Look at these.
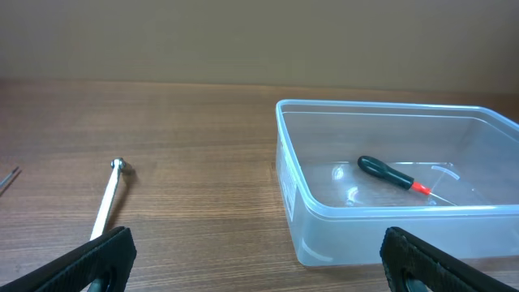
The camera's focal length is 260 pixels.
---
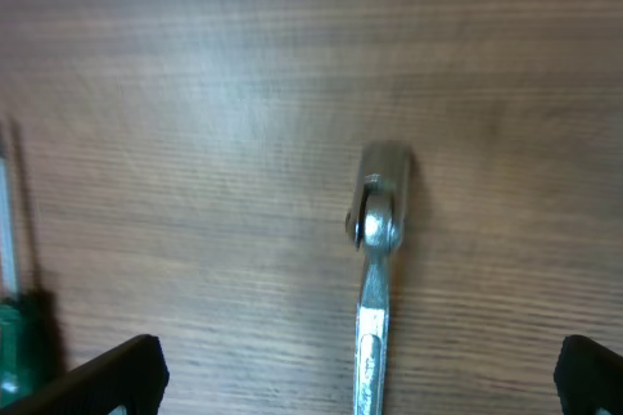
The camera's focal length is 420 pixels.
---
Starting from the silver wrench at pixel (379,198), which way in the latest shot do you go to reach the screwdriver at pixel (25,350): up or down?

down

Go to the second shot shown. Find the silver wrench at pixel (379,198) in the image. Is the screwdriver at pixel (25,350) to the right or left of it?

left

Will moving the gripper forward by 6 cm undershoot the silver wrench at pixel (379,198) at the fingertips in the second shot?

no

